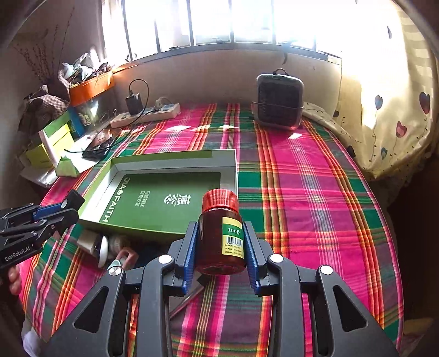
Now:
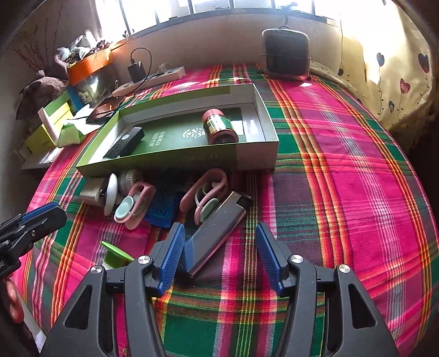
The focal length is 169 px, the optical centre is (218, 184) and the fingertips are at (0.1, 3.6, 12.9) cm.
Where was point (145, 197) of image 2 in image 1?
[130, 262]
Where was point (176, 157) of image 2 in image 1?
[155, 234]
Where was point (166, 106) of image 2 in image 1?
[153, 162]
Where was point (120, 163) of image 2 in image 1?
[110, 228]
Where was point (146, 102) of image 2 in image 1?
[137, 152]
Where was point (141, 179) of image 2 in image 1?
[127, 244]
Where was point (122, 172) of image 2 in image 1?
[112, 235]
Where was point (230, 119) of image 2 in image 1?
[208, 188]
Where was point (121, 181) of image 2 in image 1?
[110, 244]
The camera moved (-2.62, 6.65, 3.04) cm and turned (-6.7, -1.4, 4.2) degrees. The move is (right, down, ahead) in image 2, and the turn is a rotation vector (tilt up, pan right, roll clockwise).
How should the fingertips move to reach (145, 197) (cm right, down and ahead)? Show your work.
Same point in image 1: (130, 262)
Lens distortion: too large to triangulate
Depth ~ 14.5 cm
Right of the camera ~ -6.7 cm
Down from the camera ~ 1.2 cm
Offset = (right, down, depth) - fingertips = (-6.7, 1.2, 14.5) - (0.1, 3.6, 12.9) = (-6.8, -2.4, 1.6) cm
Between the fingers? no
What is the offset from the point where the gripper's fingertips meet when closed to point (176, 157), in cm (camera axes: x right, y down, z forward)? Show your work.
Same point in image 1: (155, 234)
Lens distortion: too large to triangulate
Depth ~ 15.3 cm
Right of the camera = (x - centre x) * depth / focal length = (176 - 218) * 15.3 / 169 = -3.8 cm
Down from the camera = (y - centre y) * depth / focal length = (157 - 184) * 15.3 / 169 = -2.4 cm
Offset = (right, down, depth) - fingertips = (-3.8, -2.4, 15.3) - (0.1, 3.6, 12.9) = (-3.9, -6.0, 2.4) cm
Between the fingers? no
